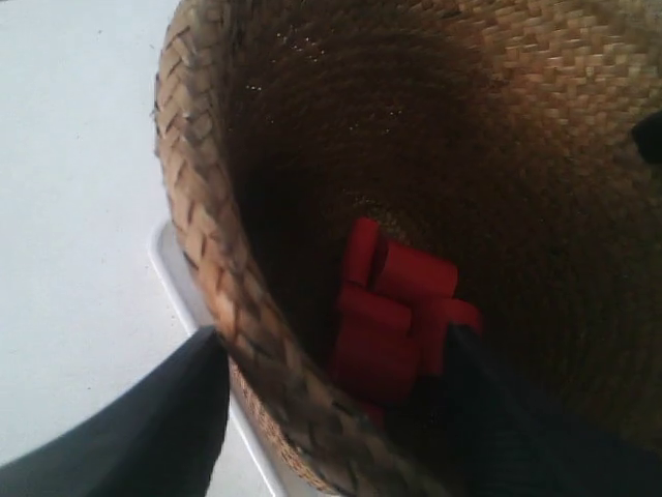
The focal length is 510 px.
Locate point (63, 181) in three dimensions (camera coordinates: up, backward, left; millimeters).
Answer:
(32, -374, 193)

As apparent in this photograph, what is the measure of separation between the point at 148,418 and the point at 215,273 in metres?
0.038

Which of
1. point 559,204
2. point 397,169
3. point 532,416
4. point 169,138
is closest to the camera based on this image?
point 532,416

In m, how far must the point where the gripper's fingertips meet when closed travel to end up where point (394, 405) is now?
0.203

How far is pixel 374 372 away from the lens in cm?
30.3

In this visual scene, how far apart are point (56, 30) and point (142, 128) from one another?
12.4 centimetres

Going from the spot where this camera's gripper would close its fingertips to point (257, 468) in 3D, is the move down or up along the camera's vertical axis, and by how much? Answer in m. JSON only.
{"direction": "down", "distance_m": 0.118}

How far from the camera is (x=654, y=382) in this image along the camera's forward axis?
221 mm

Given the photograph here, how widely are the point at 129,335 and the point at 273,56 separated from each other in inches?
8.29

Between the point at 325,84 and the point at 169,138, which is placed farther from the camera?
the point at 325,84

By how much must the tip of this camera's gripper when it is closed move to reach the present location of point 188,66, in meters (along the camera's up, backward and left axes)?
(0.073, -0.013, 0.038)

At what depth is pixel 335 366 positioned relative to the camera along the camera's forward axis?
30.6 cm

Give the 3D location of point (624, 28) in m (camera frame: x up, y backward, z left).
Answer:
(0.096, -0.250, -0.143)

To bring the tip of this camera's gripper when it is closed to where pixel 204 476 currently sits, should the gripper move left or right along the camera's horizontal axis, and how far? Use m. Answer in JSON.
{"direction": "left", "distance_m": 0.028}

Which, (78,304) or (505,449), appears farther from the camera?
(78,304)

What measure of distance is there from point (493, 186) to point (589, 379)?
0.431 ft

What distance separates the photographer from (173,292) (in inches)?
13.89

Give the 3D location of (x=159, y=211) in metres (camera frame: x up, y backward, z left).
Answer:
(0.010, -0.383, 0.127)

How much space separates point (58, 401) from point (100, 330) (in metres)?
0.046

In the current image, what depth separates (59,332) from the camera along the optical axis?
0.321 meters

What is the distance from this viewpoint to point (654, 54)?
0.247 m

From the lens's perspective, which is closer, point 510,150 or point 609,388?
point 609,388

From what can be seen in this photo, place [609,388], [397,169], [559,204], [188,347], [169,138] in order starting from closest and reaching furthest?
1. [188,347]
2. [169,138]
3. [609,388]
4. [559,204]
5. [397,169]

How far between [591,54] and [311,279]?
21.4 cm

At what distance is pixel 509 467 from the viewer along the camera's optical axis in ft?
0.288

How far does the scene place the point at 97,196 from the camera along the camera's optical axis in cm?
37.6

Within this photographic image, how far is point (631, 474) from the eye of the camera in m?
0.063
